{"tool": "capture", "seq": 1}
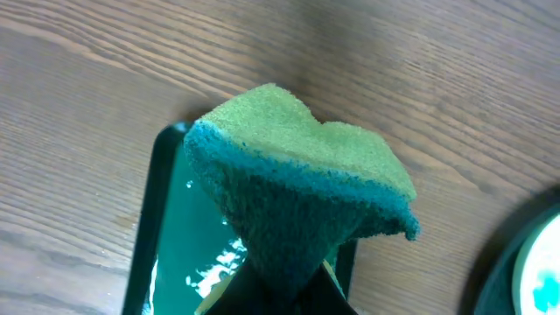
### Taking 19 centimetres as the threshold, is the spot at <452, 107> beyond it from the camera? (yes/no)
yes

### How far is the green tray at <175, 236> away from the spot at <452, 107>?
around 31.1 centimetres

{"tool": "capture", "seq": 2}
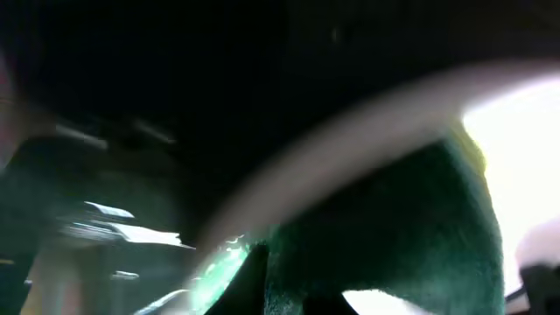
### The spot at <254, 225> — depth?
around 9.9 centimetres

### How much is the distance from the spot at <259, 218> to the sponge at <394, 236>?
around 4.7 centimetres

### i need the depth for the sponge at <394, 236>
around 9.7 centimetres

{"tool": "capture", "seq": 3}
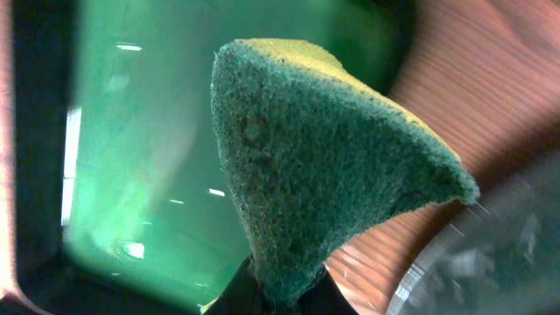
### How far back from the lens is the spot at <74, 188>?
around 21.0 centimetres

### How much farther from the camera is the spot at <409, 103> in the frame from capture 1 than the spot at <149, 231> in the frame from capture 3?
8.1 centimetres

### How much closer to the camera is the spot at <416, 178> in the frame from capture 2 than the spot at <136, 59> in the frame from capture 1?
18.7 centimetres

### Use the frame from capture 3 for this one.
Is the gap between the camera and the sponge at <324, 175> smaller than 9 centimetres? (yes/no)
yes

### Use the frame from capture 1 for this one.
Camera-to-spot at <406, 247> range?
around 28.6 centimetres

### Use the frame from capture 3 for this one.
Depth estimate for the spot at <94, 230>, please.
around 22.1 centimetres

